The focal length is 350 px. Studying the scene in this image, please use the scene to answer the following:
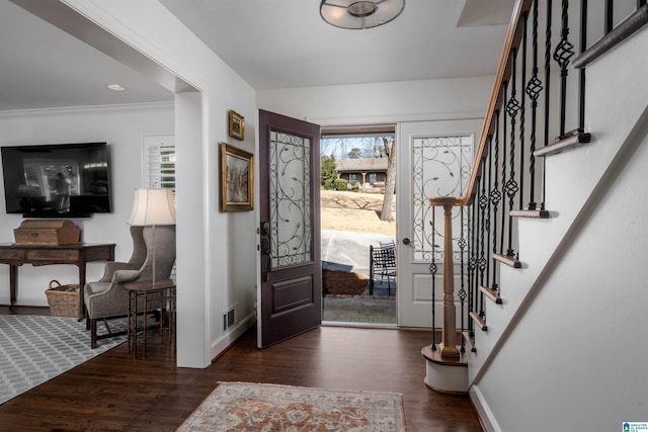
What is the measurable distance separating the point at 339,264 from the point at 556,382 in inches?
216

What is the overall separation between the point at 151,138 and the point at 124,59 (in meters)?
2.37

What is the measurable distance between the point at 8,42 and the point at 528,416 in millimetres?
4206

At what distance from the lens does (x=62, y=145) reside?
4.49m

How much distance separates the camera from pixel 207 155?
286cm

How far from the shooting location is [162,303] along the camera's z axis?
3553 millimetres

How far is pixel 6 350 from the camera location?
3.16m

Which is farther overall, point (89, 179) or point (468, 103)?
point (89, 179)

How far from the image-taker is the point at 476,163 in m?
2.14

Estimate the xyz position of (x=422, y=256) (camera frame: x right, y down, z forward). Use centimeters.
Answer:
(107, 44, 379)

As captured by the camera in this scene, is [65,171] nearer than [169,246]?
No

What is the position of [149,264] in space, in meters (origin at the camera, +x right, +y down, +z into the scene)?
(-1.72, 0.48, 3.45)

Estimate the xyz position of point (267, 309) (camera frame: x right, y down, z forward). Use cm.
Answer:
(-52, 86, 323)

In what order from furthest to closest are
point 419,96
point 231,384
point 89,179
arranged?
point 89,179 > point 419,96 > point 231,384

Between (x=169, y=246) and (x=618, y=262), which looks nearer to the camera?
(x=618, y=262)

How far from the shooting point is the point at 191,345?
2.83 metres

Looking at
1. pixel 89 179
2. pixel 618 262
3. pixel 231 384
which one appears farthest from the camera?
pixel 89 179

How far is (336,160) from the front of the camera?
7781 millimetres

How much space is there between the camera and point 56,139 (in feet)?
15.1

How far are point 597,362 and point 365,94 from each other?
335cm

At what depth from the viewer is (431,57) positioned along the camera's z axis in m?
3.19

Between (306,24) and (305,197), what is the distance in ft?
5.43

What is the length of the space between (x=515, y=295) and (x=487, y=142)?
3.14 ft
